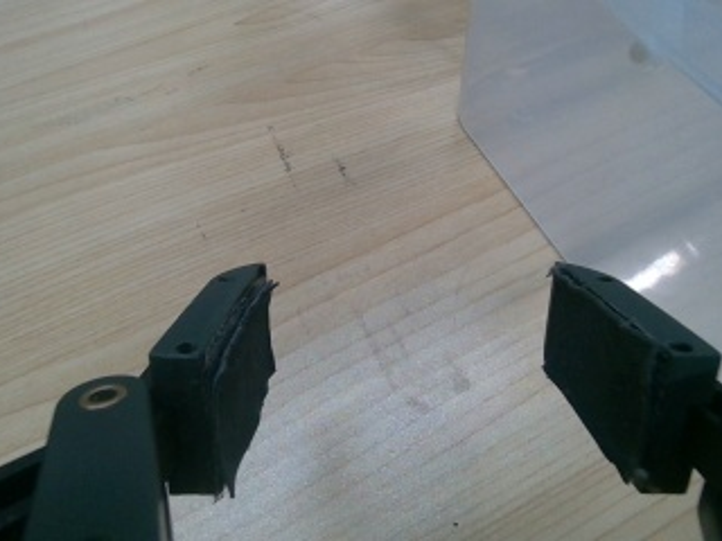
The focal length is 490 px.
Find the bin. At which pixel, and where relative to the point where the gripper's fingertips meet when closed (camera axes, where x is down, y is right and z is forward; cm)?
(673, 147), offset (-3.6, 6.7, 0.7)

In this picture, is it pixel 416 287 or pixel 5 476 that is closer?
pixel 5 476

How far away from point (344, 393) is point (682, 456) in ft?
0.344

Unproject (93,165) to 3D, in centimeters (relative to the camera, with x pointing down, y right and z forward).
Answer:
(-4.7, -11.9, 21.5)

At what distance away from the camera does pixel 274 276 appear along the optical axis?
0.184 meters

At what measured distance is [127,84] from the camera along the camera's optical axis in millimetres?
239

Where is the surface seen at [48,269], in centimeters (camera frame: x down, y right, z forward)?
(0.0, -12.3, 19.0)

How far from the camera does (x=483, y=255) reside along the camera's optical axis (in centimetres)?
18.4

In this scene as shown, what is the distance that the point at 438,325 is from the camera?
17.2 centimetres

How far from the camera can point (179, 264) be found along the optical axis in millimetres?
189

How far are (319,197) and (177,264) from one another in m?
0.062

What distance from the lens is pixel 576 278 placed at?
3.68 inches

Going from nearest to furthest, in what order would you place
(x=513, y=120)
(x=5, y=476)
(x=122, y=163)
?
(x=5, y=476) → (x=513, y=120) → (x=122, y=163)

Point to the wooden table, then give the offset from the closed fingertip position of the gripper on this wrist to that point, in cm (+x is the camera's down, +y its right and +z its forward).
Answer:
[109, 170], offset (-5.0, -12.1, 10.1)

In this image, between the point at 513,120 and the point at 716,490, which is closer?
the point at 716,490

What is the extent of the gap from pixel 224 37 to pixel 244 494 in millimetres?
221

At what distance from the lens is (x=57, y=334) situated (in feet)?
0.579

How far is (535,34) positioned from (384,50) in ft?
0.357

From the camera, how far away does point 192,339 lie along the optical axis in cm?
7.2
